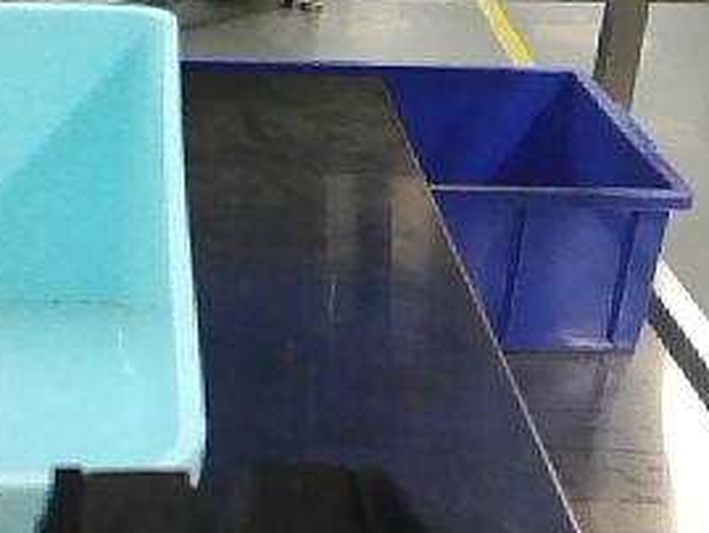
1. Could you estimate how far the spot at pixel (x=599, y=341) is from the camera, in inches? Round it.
51 in
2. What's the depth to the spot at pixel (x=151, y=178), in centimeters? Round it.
36 cm
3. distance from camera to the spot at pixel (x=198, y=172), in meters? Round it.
0.53 m
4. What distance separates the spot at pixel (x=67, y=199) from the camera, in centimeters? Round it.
39 cm
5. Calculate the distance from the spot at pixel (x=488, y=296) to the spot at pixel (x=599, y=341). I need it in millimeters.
129 mm
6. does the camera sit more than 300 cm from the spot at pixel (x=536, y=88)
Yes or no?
No
